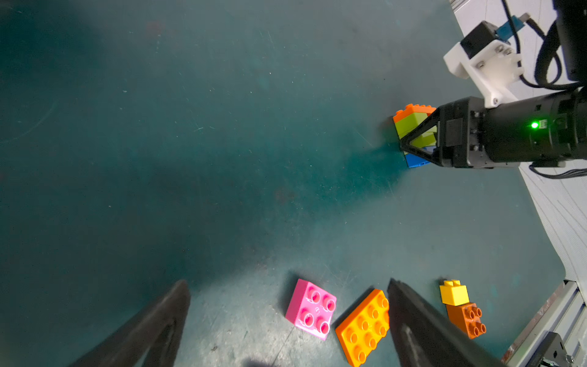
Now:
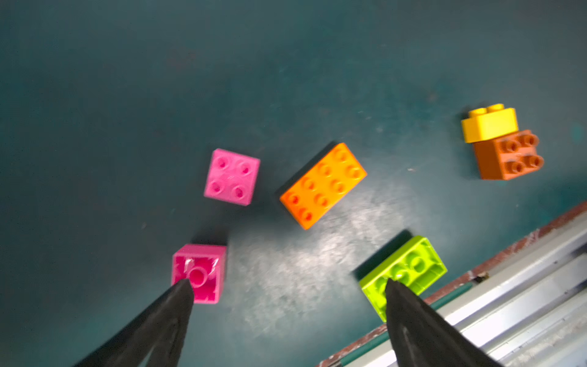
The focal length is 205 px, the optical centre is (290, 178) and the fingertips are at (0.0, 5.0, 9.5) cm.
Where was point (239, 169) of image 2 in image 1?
[325, 305]
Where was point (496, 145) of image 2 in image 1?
[463, 312]
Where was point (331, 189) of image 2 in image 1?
[377, 331]
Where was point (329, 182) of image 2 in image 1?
[375, 324]
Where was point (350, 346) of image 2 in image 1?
out of view
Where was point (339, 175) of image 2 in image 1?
[381, 319]
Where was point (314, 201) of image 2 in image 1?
[365, 341]
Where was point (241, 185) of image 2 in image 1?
[326, 321]
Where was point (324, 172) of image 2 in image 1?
[373, 314]
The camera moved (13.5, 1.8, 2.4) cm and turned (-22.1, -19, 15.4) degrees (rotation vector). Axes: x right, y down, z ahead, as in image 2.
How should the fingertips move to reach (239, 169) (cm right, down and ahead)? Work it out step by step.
Match in image 1: (325, 305)
Lens distortion: small
Without the rotation = (325, 305) rotated by (22.1, 19, -15.4) degrees = (415, 201)
Parallax in x = 415 - 239 = 176 px
Pixels from centre = 415 - 290 = 125 px
Depth = (focal length × move right - pixels from centre × move ahead) / parallax = (205 × 13.5 - 125 × 2.4) / 176 = (2767.5 - 300) / 176 = 2467.5 / 176 = 14.0 cm
Right of the camera = (x - centre x) × depth / focal length = (239 - 290) × 14.0 / 205 = -3.5 cm
Down from the camera = (y - centre y) × depth / focal length = (169 - 178) × 14.0 / 205 = -0.6 cm
Offset = (right, down, depth) - fingertips = (-3.5, -0.6, 14.0) - (0.0, 5.0, 9.5) = (-3.5, -5.6, 4.5) cm
Would closing now pinch that exact spot? no
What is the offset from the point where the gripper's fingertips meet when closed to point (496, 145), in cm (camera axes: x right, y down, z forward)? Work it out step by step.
Match in image 1: (463, 312)
Lens distortion: small
Without the rotation = (463, 312) rotated by (22.1, 19, -15.4) degrees = (617, 181)
Parallax in x = 617 - 496 = 121 px
Pixels from centre = 617 - 290 = 327 px
Depth = (focal length × move right - pixels from centre × move ahead) / parallax = (205 × 13.5 - 327 × 2.4) / 121 = (2767.5 - 784.8) / 121 = 1982.7 / 121 = 16.4 cm
Right of the camera ≈ 16.6 cm
Down from the camera ≈ -2.4 cm
Offset = (right, down, depth) - fingertips = (16.6, -2.4, 16.4) - (0.0, 5.0, 9.5) = (16.6, -7.4, 6.9) cm
Would closing now pinch that exact spot? no
